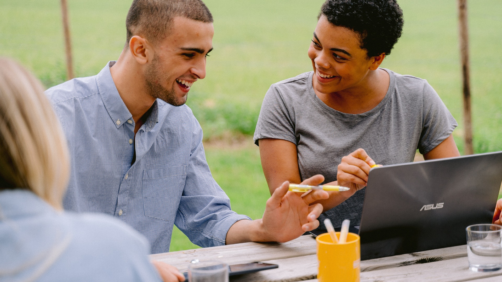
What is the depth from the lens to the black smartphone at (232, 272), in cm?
236.6
